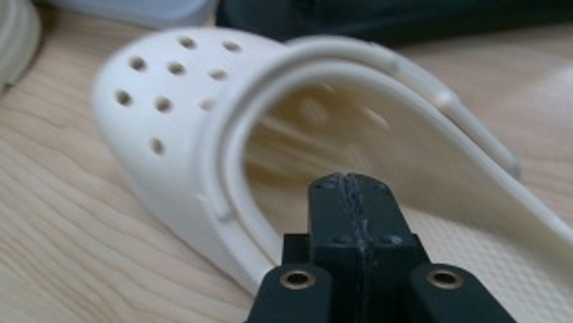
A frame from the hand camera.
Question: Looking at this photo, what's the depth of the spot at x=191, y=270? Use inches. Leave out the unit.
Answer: 8.4

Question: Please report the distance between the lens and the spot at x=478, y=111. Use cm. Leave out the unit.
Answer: 22.1

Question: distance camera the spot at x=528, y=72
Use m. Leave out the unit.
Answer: 0.226

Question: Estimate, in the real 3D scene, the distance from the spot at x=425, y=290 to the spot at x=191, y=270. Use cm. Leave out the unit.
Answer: 16.4

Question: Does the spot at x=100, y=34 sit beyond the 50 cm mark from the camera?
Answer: no

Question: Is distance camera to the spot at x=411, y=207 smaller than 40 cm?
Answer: yes

